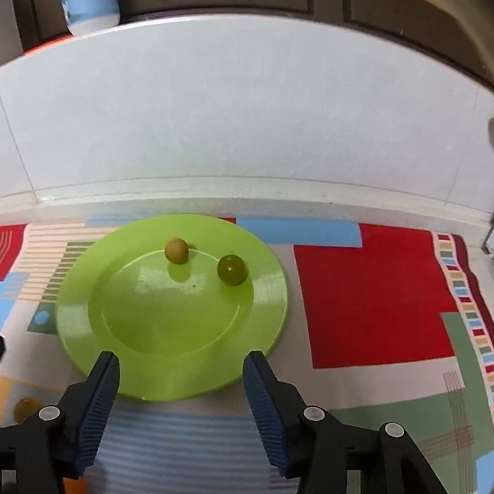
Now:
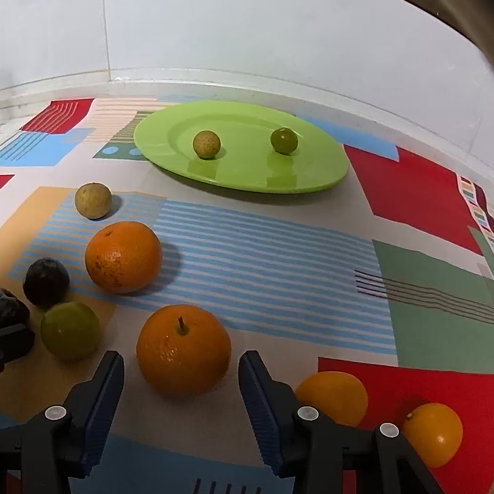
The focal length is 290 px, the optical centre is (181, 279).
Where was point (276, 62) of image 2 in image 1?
[206, 157]
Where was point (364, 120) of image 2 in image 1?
[318, 205]
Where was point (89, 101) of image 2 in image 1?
[22, 228]
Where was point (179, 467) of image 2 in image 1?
out of view
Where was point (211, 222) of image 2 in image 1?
[133, 430]
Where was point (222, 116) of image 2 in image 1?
[152, 244]
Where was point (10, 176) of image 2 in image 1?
out of view
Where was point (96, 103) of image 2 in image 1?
[29, 231]
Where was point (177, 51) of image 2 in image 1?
[95, 163]
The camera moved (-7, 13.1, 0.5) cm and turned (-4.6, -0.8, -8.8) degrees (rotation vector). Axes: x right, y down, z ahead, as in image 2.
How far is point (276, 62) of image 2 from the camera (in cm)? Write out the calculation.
Same point in image 1: (206, 157)
Lens distortion: too large to triangulate
Depth by eye ≈ 28.6 cm
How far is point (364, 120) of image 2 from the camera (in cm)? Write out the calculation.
Same point in image 1: (318, 205)
Lens distortion: too large to triangulate
Depth by eye ≈ 29.3 cm
